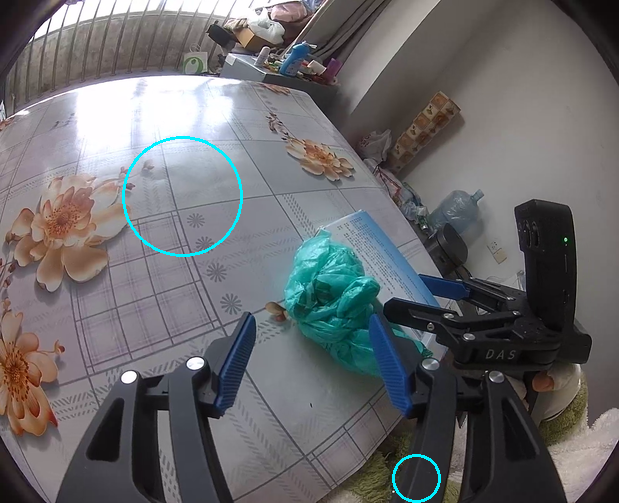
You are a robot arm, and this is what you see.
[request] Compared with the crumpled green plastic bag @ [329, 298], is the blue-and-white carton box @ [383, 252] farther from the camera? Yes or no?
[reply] yes
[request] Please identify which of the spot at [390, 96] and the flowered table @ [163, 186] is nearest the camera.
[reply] That's the flowered table @ [163, 186].
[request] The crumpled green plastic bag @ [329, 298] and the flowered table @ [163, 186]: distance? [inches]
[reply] About 6.6 inches.
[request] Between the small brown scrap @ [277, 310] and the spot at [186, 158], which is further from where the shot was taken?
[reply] The spot at [186, 158] is further away.
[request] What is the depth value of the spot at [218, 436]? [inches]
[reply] 3.9 inches or so.
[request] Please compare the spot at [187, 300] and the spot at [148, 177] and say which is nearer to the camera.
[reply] That would be the spot at [187, 300].
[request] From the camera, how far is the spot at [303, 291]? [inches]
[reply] Estimated at 5.6 inches.
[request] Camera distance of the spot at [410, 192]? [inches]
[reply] Estimated at 57.3 inches.
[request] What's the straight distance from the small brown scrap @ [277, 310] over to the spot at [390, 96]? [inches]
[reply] About 61.7 inches, straight-line.
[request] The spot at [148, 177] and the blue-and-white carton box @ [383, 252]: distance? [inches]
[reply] Around 8.9 inches, point to point.
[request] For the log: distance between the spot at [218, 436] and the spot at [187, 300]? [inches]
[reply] Close to 3.4 inches.
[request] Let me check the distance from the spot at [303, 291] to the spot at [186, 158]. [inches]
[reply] Somewhere around 7.0 inches.
